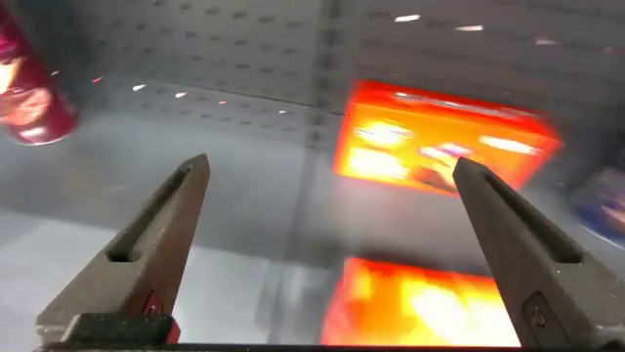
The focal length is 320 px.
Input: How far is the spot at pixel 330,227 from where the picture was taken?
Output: 340mm
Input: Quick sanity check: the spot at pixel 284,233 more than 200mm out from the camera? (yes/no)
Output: yes
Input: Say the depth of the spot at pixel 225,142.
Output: 404mm
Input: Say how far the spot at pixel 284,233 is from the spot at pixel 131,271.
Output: 260mm
